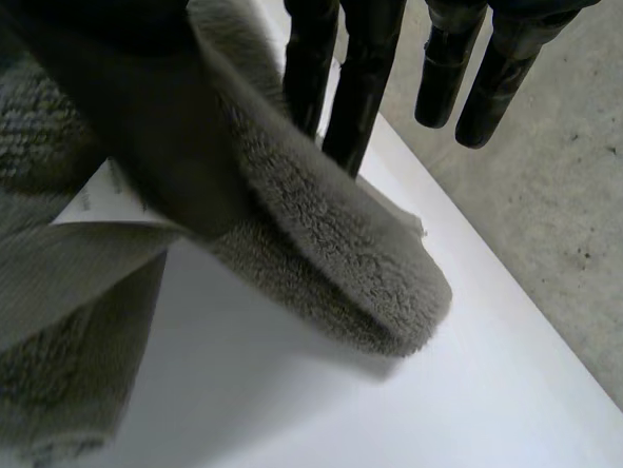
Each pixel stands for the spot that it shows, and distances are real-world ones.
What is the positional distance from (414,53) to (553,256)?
341mm

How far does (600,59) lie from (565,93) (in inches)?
1.80

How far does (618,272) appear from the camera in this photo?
17.34 inches

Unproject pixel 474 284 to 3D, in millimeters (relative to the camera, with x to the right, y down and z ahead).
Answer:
(151, 46, 383)

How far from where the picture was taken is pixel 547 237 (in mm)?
484

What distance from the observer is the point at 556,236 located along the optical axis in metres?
0.479

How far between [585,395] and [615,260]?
15.3 cm

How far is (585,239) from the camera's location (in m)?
0.460

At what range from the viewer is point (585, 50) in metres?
0.468

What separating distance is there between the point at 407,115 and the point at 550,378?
0.395 m

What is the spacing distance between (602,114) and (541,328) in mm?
247

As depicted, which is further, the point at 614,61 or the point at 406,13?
the point at 406,13

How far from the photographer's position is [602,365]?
445 millimetres

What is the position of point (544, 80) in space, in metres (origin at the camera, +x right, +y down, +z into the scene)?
(0.280, -0.184, 0.493)

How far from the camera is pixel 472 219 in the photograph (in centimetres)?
53.8

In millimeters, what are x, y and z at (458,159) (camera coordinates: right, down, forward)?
(196, -100, 555)

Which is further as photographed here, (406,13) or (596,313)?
(406,13)

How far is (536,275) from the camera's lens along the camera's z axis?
0.490 metres

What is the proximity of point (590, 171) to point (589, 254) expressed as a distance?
0.093 m

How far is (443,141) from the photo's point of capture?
0.568m
